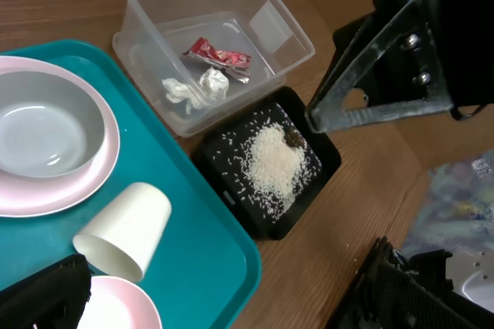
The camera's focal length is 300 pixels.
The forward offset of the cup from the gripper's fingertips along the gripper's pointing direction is 0.15 m.
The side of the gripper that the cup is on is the left.
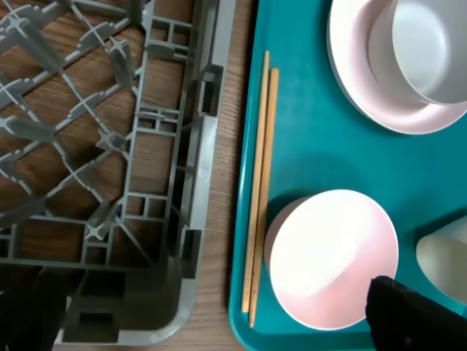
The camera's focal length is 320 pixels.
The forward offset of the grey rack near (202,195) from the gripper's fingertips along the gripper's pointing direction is 0.09 m.
